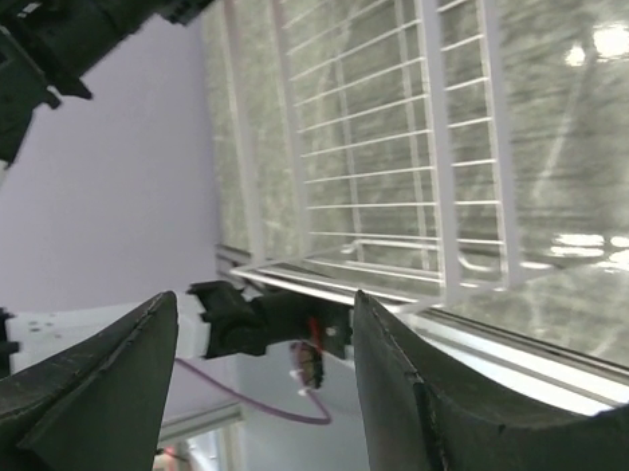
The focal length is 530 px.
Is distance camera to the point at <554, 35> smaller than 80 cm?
yes
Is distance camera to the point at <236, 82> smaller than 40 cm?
no
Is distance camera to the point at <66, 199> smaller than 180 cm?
yes
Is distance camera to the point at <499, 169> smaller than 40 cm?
yes
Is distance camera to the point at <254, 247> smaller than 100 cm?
yes
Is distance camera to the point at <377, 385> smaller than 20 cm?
yes
